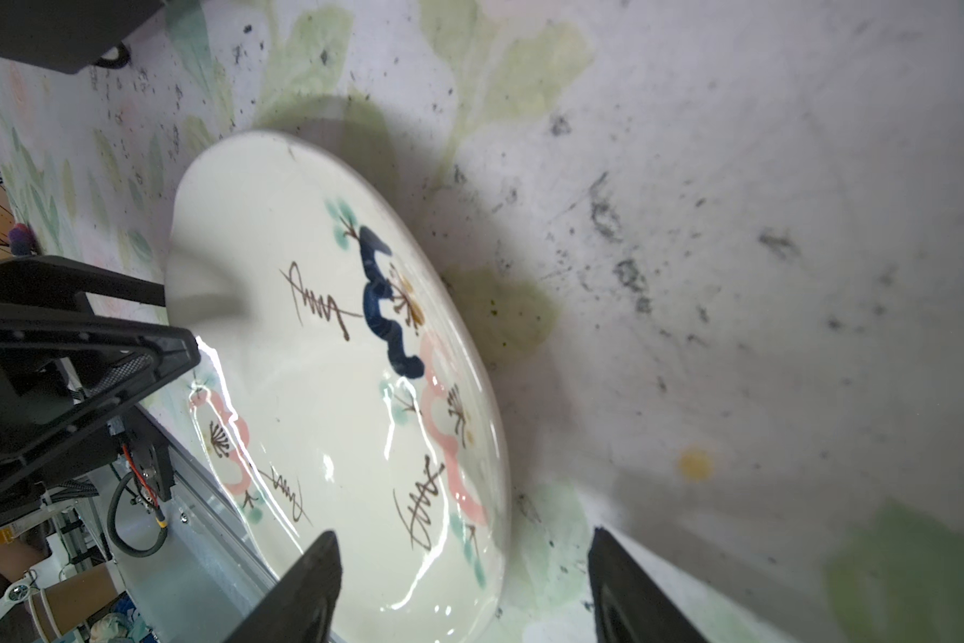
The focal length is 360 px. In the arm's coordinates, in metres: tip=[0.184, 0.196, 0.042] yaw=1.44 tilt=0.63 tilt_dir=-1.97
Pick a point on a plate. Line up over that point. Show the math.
Plate: at (346, 415)
Where the gripper would land: (514, 482)
Gap right in the picture ≈ -0.072 m
Gap up in the picture ≈ 0.006 m
Picture right, in the arm's axes = (cos(yaw), sin(yaw)) = (cos(1.44), sin(1.44)) = (0.130, 0.991)
Picture up, in the arm's axes = (-sin(yaw), cos(yaw)) = (-0.991, 0.130)
Move = gap right × picture right + gap up × picture up = -0.072 × (0.130, 0.991) + 0.006 × (-0.991, 0.130) = (-0.015, -0.071) m
Target = tip + move = (0.184, 0.196) + (-0.015, -0.071) = (0.169, 0.125) m
Distance to move = √((-0.015)² + (-0.071)²) = 0.073 m
Lined up before moving (within 0.02 m)? 0.073 ≥ 0.02, so no
